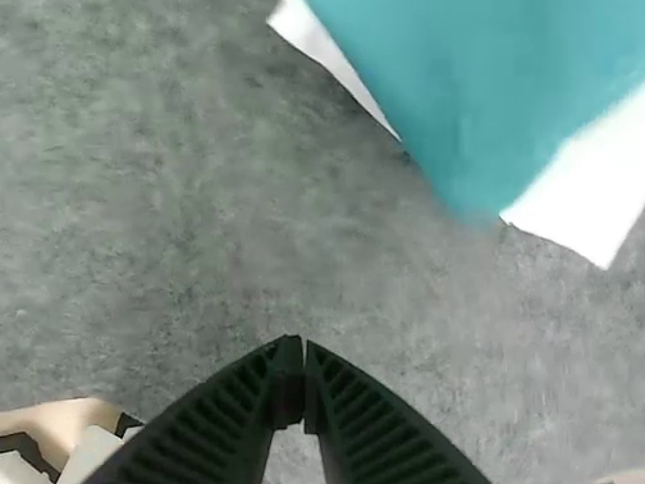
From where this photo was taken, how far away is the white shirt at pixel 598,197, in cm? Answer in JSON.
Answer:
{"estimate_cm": 20.6}
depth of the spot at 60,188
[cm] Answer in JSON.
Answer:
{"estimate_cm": 22.7}
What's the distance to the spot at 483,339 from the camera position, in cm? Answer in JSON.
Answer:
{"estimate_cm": 25.8}
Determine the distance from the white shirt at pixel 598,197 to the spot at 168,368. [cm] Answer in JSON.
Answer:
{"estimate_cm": 18.3}
